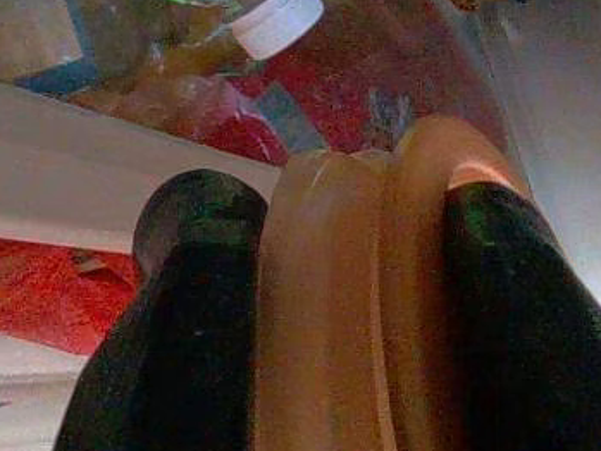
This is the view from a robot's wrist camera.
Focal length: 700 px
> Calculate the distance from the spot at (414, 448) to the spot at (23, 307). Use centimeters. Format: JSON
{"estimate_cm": 25.4}
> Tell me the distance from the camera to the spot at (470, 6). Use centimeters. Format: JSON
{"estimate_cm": 48.2}
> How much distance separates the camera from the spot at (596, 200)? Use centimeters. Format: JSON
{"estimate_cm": 47.0}
